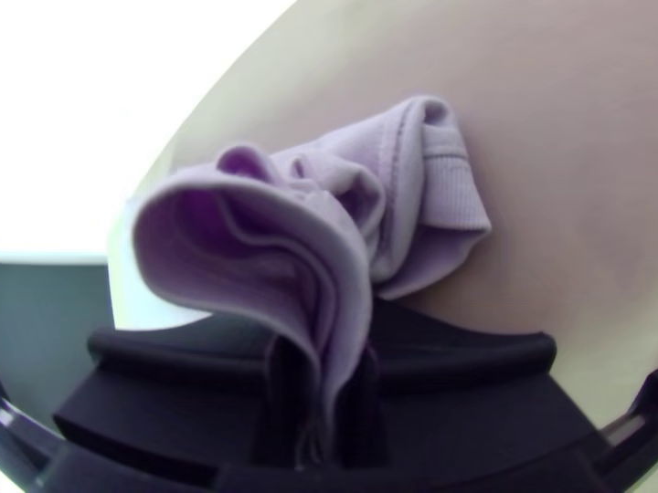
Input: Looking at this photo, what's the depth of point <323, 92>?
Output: 124mm
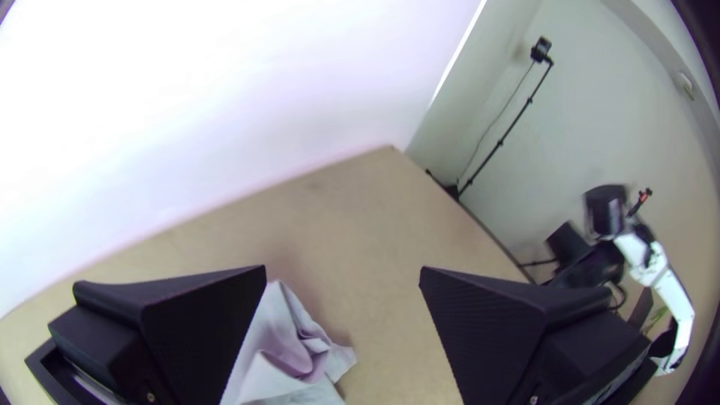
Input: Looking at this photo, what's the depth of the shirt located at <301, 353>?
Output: 287mm
